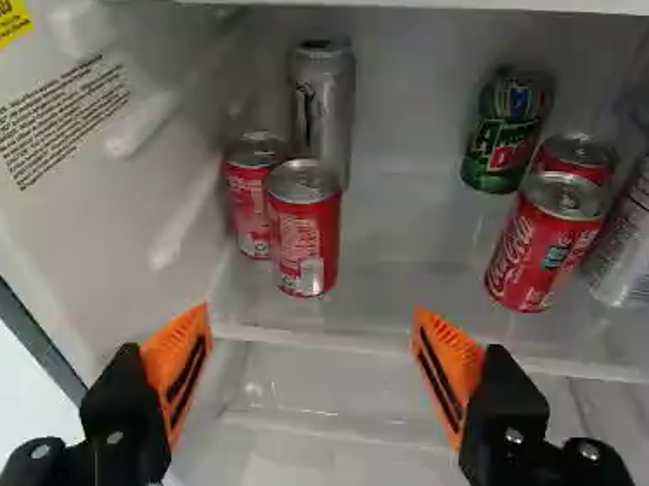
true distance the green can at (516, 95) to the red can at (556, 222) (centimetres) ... 17
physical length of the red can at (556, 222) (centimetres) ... 11
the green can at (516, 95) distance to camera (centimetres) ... 38
